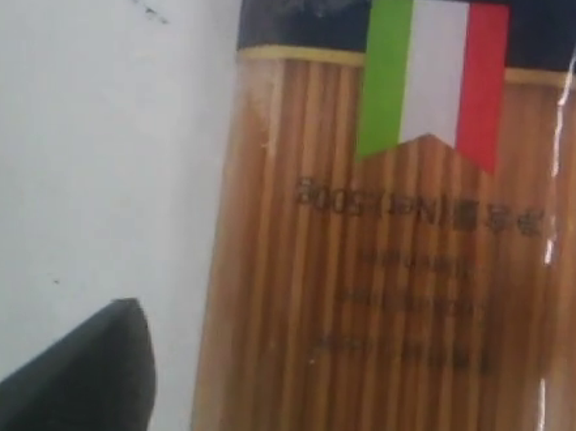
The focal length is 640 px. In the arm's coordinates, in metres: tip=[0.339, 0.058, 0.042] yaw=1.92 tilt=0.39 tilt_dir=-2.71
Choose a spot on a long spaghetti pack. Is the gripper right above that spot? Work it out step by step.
Long spaghetti pack: at (426, 276)
Going straight down, the gripper lands at: (367, 338)
Gap right in the image ≈ 0.012 m
Gap up in the image ≈ 0.012 m
Image right, in the arm's axes = (cos(yaw), sin(yaw)) = (cos(1.92), sin(1.92)) = (-0.342, 0.940)
Image up, in the arm's axes = (-sin(yaw), cos(yaw)) = (-0.940, -0.342)
Move = gap right × image right + gap up × image up = 0.012 × (-0.342, 0.940) + 0.012 × (-0.940, -0.342) = (-0.015, 0.007) m
New position = tip + move = (0.339, 0.058) + (-0.015, 0.007) = (0.324, 0.065) m
Length of the move = √((-0.015)² + 0.007²) = 0.017 m
Lined up (within 0.02 m)? 0.017 < 0.02, so yes
